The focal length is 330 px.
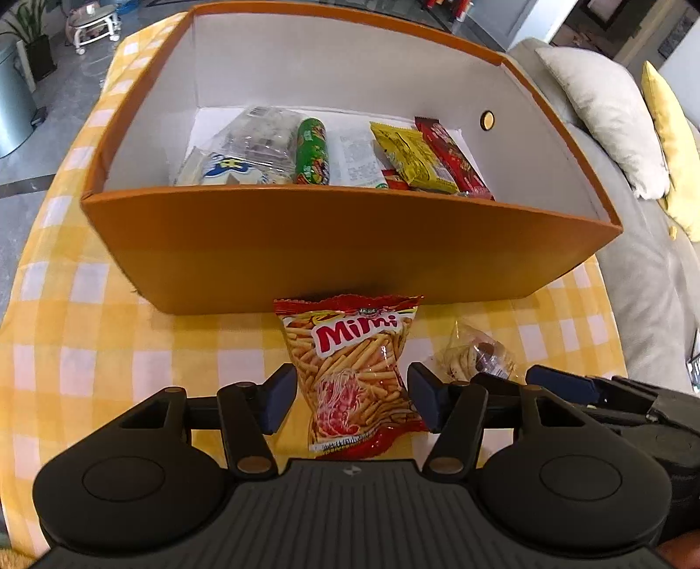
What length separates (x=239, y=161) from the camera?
0.162 meters

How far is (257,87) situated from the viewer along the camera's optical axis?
0.251m

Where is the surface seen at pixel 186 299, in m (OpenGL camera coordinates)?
(-0.090, -0.003, -0.163)

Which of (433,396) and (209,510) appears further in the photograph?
(433,396)

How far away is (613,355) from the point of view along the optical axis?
26.7cm

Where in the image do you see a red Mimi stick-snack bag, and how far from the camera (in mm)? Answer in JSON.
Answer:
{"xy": [354, 367], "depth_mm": 157}

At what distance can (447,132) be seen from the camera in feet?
1.003

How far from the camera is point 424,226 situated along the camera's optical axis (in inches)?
5.18

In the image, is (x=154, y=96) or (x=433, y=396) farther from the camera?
(x=154, y=96)

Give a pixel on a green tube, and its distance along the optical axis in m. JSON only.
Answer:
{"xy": [312, 151], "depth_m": 0.204}

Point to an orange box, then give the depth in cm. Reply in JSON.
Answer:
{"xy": [332, 249], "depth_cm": 13.8}

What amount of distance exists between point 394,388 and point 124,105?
0.615 ft

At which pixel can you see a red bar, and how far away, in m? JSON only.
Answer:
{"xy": [450, 153], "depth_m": 0.287}

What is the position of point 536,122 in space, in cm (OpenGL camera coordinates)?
(16.1, 14.9, -22.4)

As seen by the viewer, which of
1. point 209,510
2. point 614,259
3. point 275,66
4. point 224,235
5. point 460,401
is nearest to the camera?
point 209,510

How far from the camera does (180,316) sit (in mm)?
183

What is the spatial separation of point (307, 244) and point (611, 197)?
60.9cm

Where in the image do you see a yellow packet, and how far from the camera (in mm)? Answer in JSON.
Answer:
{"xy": [409, 156], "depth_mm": 250}

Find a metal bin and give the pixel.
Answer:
(13,101)

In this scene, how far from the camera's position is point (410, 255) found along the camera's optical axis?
15.4cm

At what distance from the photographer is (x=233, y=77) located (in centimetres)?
23.3

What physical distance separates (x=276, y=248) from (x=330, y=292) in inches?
2.21

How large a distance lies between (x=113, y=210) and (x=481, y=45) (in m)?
2.665
